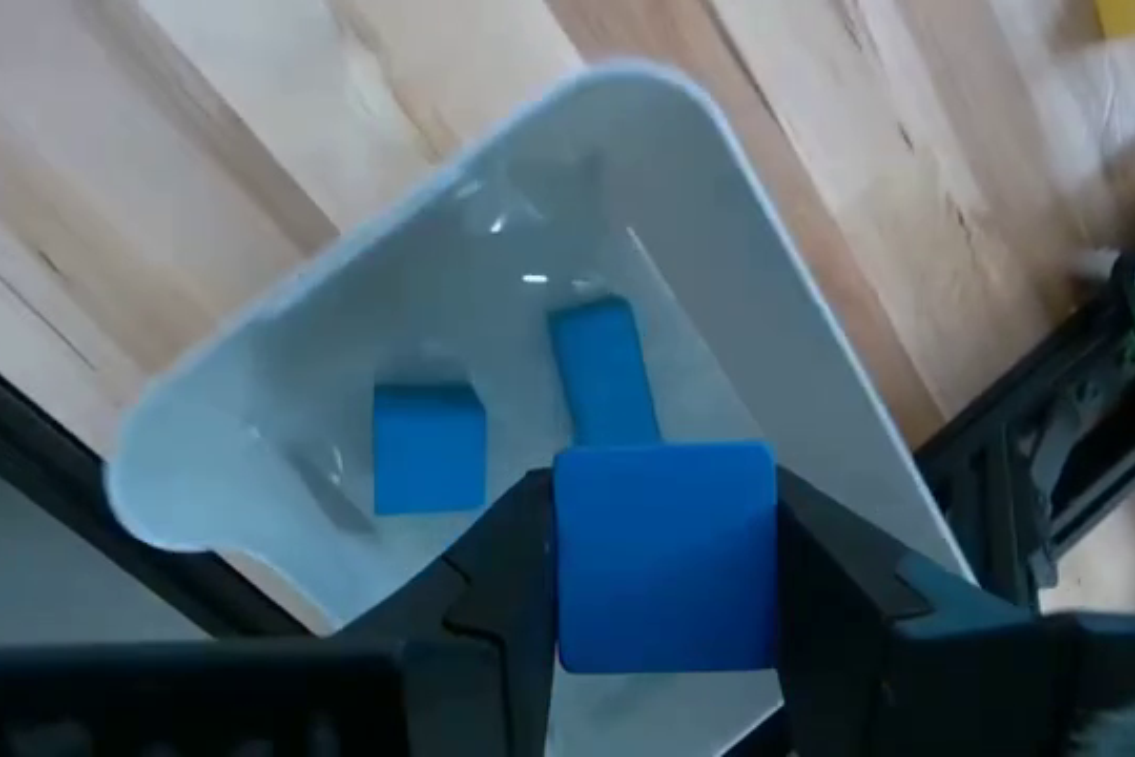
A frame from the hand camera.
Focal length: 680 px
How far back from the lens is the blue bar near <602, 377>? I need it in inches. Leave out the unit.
8.4
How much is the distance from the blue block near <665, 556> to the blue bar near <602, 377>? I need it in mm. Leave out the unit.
124
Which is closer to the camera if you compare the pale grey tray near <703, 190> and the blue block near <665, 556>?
blue block
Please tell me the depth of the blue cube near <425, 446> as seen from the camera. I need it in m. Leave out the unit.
0.183
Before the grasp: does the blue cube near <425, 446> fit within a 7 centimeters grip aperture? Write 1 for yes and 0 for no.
1
